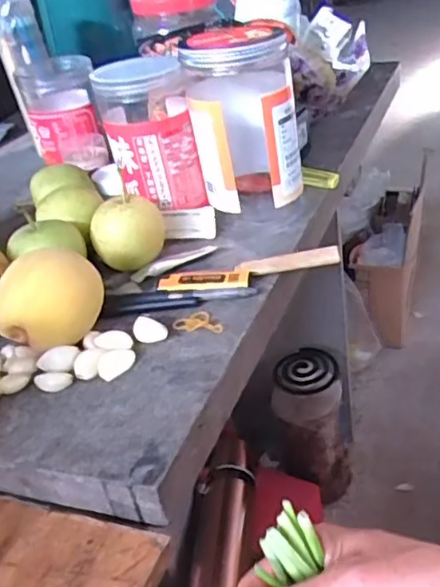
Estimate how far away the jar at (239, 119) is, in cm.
58.1
